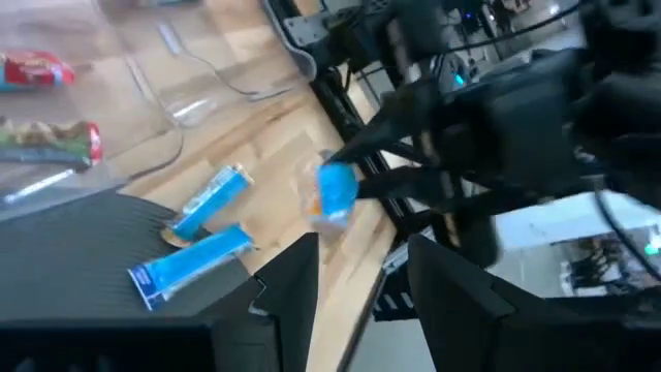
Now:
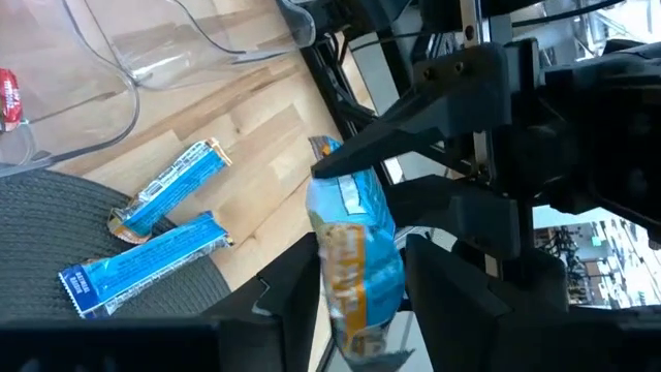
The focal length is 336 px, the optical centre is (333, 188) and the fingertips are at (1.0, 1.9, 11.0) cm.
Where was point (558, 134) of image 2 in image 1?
[457, 133]
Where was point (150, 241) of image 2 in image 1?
[192, 245]
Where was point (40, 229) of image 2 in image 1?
[113, 238]
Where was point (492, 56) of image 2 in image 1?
[412, 90]
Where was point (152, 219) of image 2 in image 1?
[193, 228]
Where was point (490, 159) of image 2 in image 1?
[433, 151]
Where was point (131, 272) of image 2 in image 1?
[180, 269]
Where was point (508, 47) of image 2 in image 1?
[424, 82]
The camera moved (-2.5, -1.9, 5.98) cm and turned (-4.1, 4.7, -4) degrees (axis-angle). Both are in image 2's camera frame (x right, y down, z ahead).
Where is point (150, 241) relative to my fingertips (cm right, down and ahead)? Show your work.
In image 1: (192, 245)
Lens distortion: small
Corrected for the turn = (192, 245) rotated by (4.1, -4.7, 4) degrees = (157, 211)
Shift in y = 211 - 241 = -30 px
Pixels from centre = 211 - 188 = 23 px
Depth = (focal length * move down - pixels from centre * move ahead) / shift = (336 * (-1.9) - 23 * 5.98) / (-30) = (-638.4 - 137.54) / (-30) = -775.94 / (-30) = 25.9 cm
Right of the camera ~ -14.3 cm
Down from the camera ~ 4.1 cm
From the fingertips = (right, down, depth) - fingertips = (-14.3, 4.1, 25.9) - (1.0, 1.9, 11.0) = (-15.3, 2.2, 14.9) cm
Would closing now pinch that exact spot? no
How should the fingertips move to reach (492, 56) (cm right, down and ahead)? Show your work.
In image 1: (412, 90)
Lens distortion: small
Corrected for the turn = (412, 90) rotated by (4.1, -4.7, 4) degrees = (392, 70)
Shift in x = 392 - 492 = -100 px
Pixels from centre = 392 - 333 = 59 px
Depth = (focal length * move right - pixels from centre * move ahead) / shift = (336 * (-2.5) - 59 * 5.98) / (-100) = (-840 - 352.82) / (-100) = -1192.82 / (-100) = 11.9 cm
Right of the camera = (x - centre x) * depth / focal length = (492 - 333) * 11.9 / 336 = 5.6 cm
Down from the camera = (y - centre y) * depth / focal length = (56 - 188) * 11.9 / 336 = -4.7 cm
From the fingertips = (right, down, depth) - fingertips = (5.6, -4.7, 11.9) - (1.0, 1.9, 11.0) = (4.6, -6.6, 0.9) cm
Would closing now pinch that exact spot? no
